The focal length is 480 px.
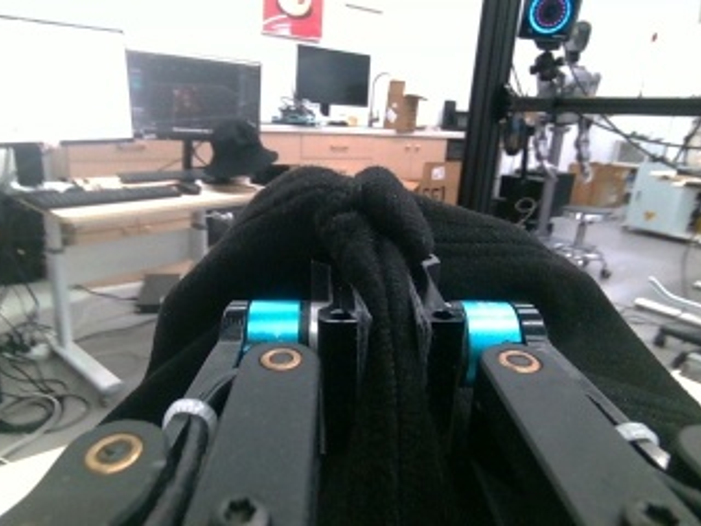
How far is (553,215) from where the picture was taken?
3.863m

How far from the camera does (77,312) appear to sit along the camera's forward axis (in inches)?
82.57

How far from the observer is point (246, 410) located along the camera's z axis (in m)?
0.061

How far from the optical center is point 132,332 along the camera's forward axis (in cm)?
195.3

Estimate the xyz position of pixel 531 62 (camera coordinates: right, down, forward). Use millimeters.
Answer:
(510, -569, 1371)

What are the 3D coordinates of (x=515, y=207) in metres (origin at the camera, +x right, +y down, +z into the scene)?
(1.329, -0.452, 3.916)

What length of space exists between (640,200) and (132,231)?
14.920ft

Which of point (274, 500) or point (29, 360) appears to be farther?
point (29, 360)

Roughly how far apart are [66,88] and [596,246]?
384.7 cm

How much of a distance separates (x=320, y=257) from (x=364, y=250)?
1.1 centimetres

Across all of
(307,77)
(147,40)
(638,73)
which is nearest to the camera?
(147,40)

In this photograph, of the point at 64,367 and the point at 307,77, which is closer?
the point at 64,367

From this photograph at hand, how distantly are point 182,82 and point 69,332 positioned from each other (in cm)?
101.0

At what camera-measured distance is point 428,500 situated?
0.076 m

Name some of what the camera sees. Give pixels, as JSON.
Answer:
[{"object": "red wall sign", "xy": [292, 18]}]

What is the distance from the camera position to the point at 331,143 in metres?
3.045

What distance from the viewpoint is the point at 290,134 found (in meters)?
2.839

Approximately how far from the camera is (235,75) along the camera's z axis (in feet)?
6.163
